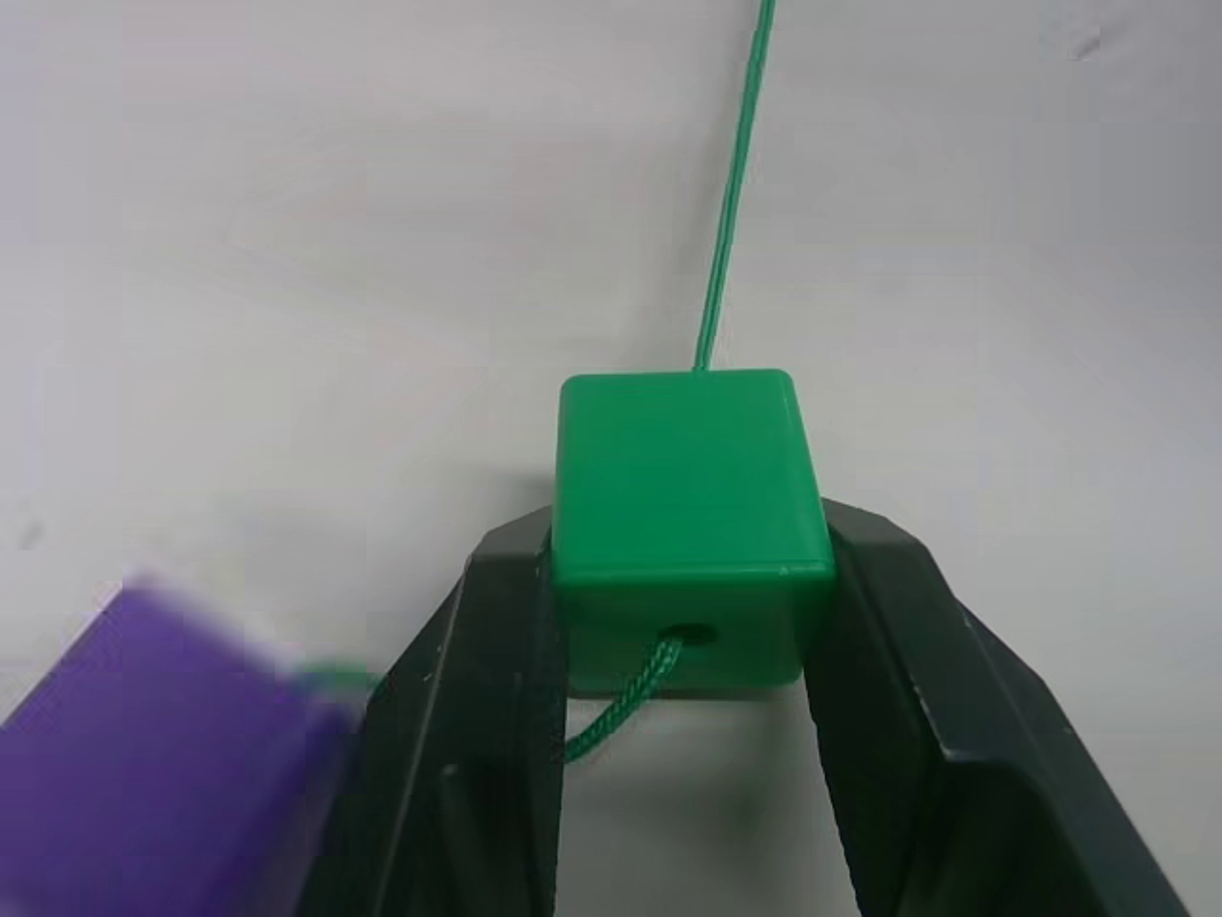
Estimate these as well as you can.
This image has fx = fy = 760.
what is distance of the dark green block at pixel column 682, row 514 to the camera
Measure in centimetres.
8 centimetres
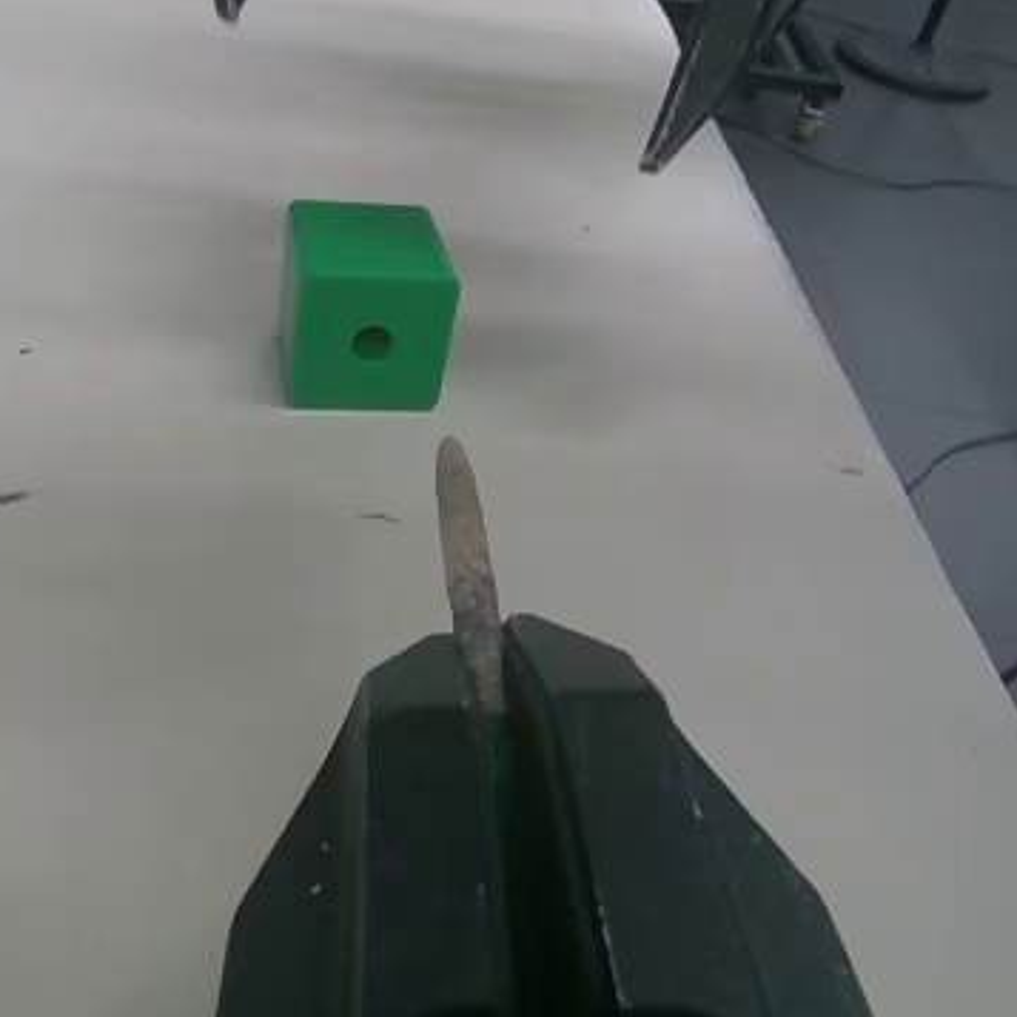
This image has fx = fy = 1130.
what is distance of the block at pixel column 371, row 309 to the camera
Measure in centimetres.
20 centimetres
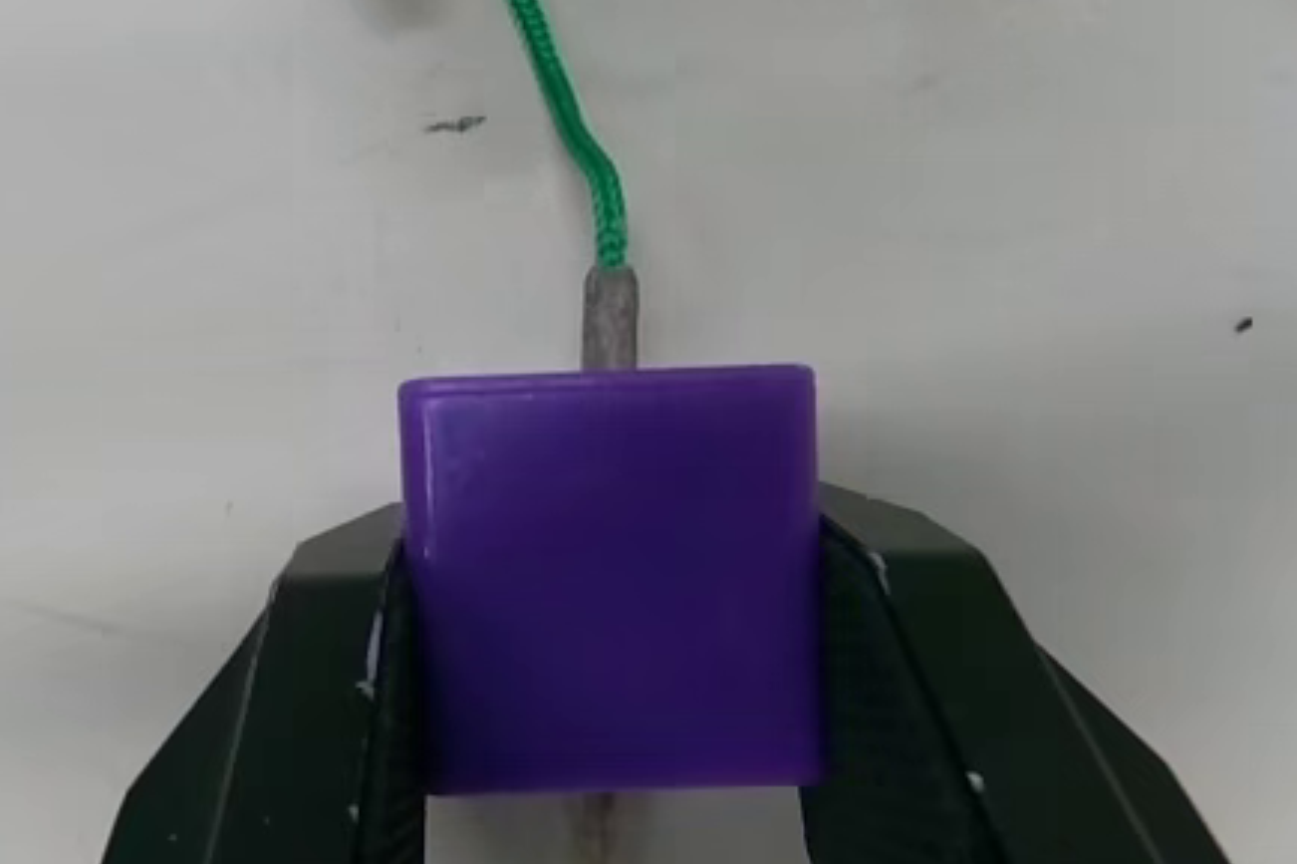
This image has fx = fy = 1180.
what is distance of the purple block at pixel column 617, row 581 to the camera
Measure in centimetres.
8 centimetres
